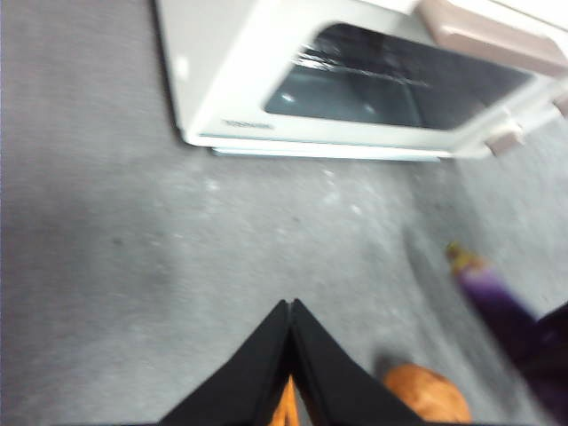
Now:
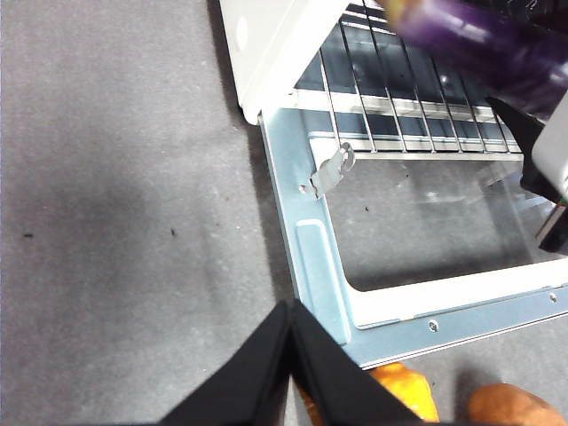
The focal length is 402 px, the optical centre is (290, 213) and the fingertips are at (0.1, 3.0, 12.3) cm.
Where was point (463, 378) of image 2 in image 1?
[378, 361]
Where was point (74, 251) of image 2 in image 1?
[22, 258]
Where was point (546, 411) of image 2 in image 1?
[441, 383]
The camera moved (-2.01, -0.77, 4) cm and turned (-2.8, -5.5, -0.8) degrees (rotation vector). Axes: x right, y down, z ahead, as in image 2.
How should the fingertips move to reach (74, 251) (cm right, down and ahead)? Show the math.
In image 1: (22, 258)
Lens distortion: small
Without the rotation = (22, 258) rotated by (2.8, 5.5, 0.8) degrees = (75, 233)
Shift in y = 233 - 251 = -18 px
Pixels from centre = 233 - 213 = 20 px
Depth = (focal length * move down - pixels from centre * move ahead) / shift = (402 * (-0.77) - 20 * 4) / (-18) = (-309.54 - 80) / (-18) = -389.54 / (-18) = 21.6 cm
Right of the camera = (x - centre x) * depth / focal length = (74 - 290) * 21.6 / 402 = -11.6 cm
Down from the camera = (y - centre y) * depth / focal length = (251 - 213) * 21.6 / 402 = 2.0 cm
From the fingertips = (right, down, depth) - fingertips = (-11.6, 2.0, 21.6) - (0.1, 3.0, 12.3) = (-11.7, -1.0, 9.3) cm
Between the fingers? no
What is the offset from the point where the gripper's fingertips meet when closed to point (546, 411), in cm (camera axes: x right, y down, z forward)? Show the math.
In image 1: (441, 383)
Lens distortion: small
Without the rotation = (441, 383) rotated by (2.8, 5.5, 0.8) degrees = (481, 369)
Shift in x = 481 - 546 = -65 px
Pixels from centre = 481 - 290 = 191 px
Depth = (focal length * move right - pixels from centre * move ahead) / shift = (402 * (-2.01) - 191 * 4) / (-65) = (-808.02 - 764) / (-65) = -1572.02 / (-65) = 24.2 cm
Right of the camera = (x - centre x) * depth / focal length = (546 - 290) * 24.2 / 402 = 15.4 cm
Down from the camera = (y - centre y) * depth / focal length = (411 - 213) * 24.2 / 402 = 11.9 cm
From the fingertips = (right, down, depth) - fingertips = (15.4, 11.9, 24.2) - (0.1, 3.0, 12.3) = (15.3, 8.9, 11.9) cm
Between the fingers? no
